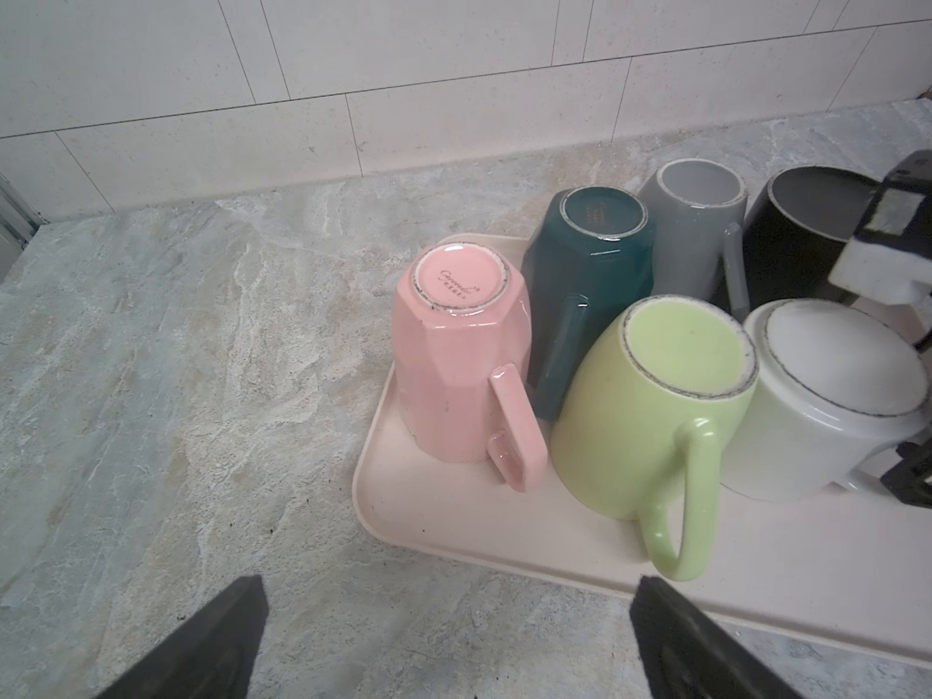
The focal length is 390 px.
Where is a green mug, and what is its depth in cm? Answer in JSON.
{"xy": [667, 374], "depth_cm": 16.4}
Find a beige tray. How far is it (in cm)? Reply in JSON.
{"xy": [869, 574], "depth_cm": 21.1}
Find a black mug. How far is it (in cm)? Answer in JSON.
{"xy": [811, 205], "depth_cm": 23.7}
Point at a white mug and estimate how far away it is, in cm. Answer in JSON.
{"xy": [842, 401], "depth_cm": 18.0}
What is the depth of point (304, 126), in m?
0.45
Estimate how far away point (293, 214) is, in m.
0.43
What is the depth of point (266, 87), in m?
0.42
